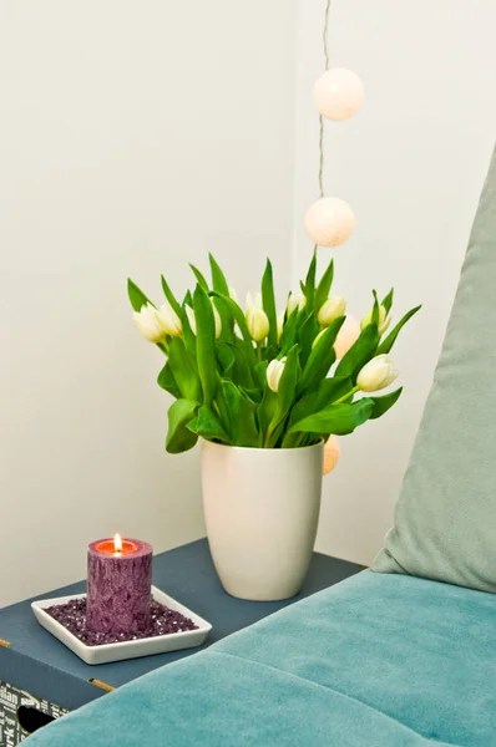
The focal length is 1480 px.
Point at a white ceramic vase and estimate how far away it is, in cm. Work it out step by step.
Pixel: (262, 516)
Endpoints: (259, 448), (263, 600)
Span in the image = sqrt((263 - 259)^2 + (600 - 448)^2) = 152 px
True span: about 17.7 cm
Distance = focal length * true span / span in the image = 1480 * 17.7 / 152 = 172.3 cm
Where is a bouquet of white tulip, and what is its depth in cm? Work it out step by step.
Pixel: (268, 361)
Endpoints: (141, 331), (395, 369)
Span in the image = sqrt((395 - 141)^2 + (369 - 331)^2) = 257 px
True span: about 29.8 cm
Distance = focal length * true span / span in the image = 1480 * 29.8 / 257 = 171.6 cm
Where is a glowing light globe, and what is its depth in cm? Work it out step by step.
Pixel: (338, 93)
Endpoints: (332, 118), (344, 69)
Span in the image = sqrt((344 - 332)^2 + (118 - 69)^2) = 50 px
True span: about 6.4 cm
Distance = focal length * true span / span in the image = 1480 * 6.4 / 50 = 189.4 cm
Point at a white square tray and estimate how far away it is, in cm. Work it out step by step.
Pixel: (124, 645)
Endpoints: (40, 624), (206, 636)
Span in the image = sqrt((206 - 40)^2 + (636 - 624)^2) = 166 px
True span: about 17.9 cm
Distance = focal length * true span / span in the image = 1480 * 17.9 / 166 = 159.6 cm
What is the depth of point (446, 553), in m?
1.498
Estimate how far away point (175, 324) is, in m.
1.715
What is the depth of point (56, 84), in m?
1.826
